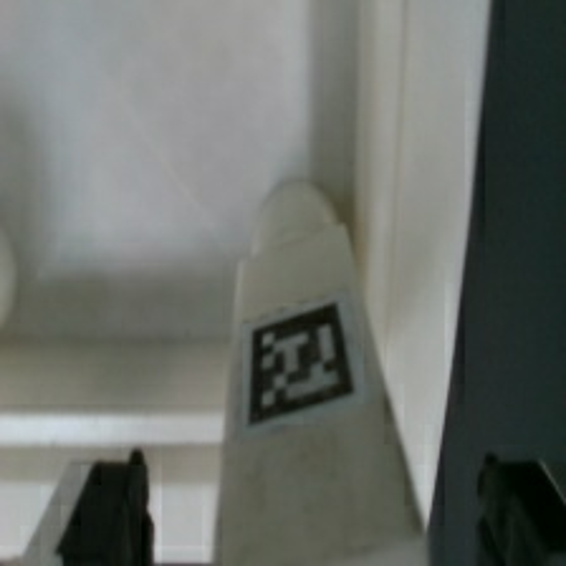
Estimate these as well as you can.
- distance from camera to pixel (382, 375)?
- 7.7cm.
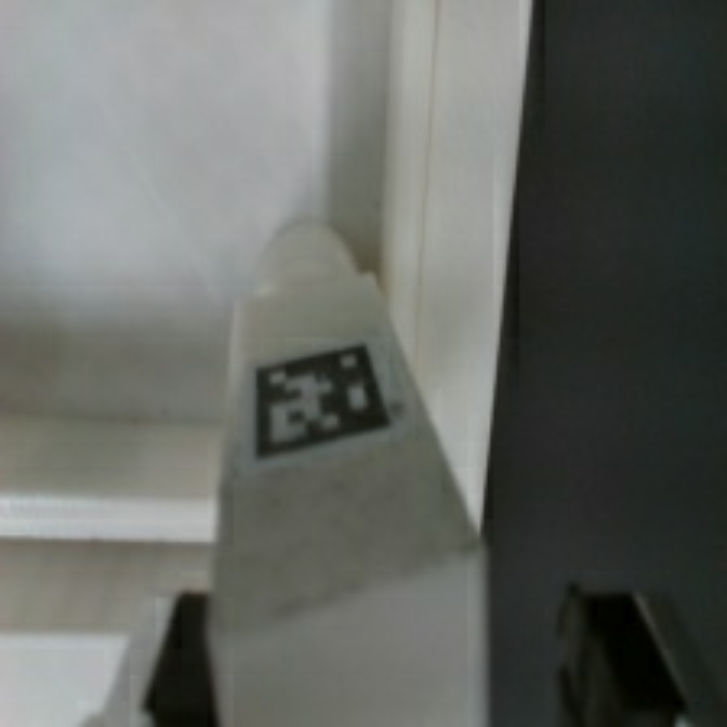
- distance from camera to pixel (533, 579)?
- 17.6cm.
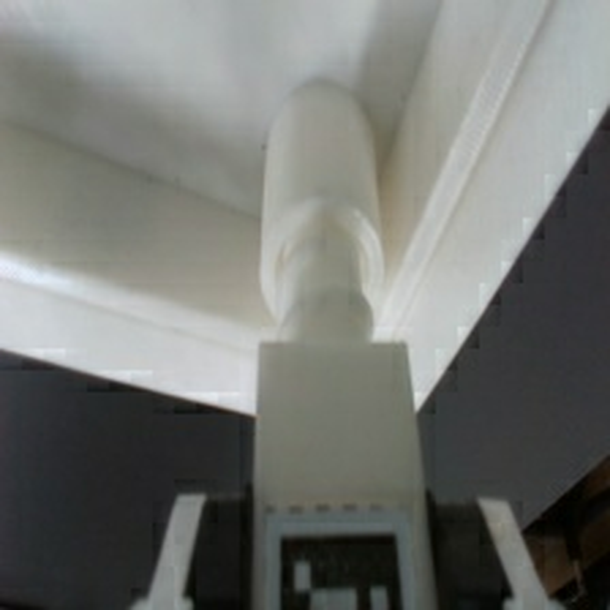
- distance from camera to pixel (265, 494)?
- 7.2cm.
